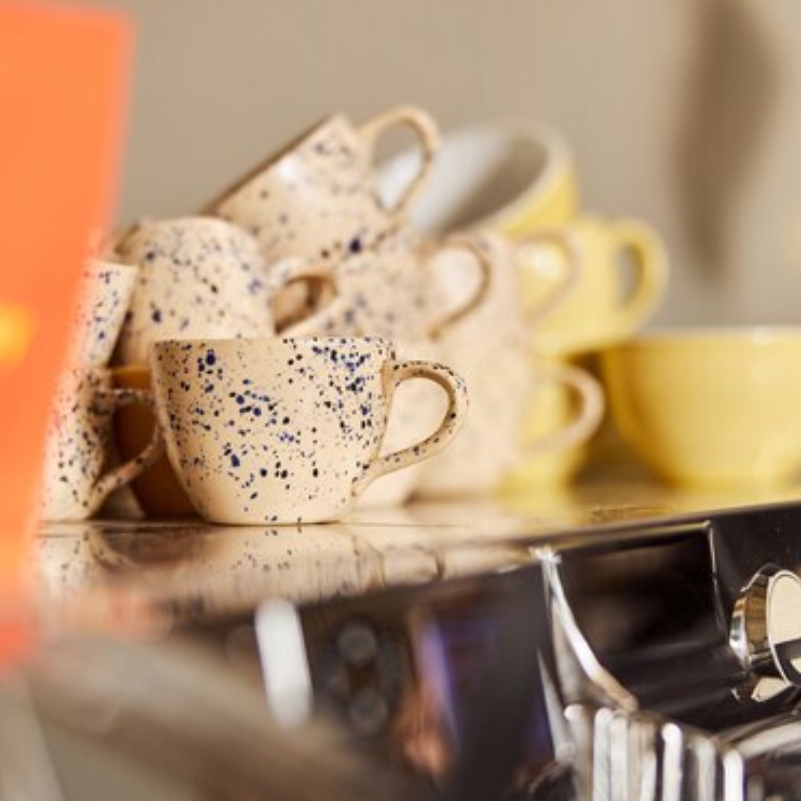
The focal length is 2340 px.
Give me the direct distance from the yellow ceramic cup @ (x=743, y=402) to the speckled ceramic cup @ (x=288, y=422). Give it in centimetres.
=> 29.3 cm
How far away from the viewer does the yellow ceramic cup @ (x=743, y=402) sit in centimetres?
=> 101.1 cm
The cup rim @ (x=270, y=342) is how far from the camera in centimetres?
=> 77.7 cm
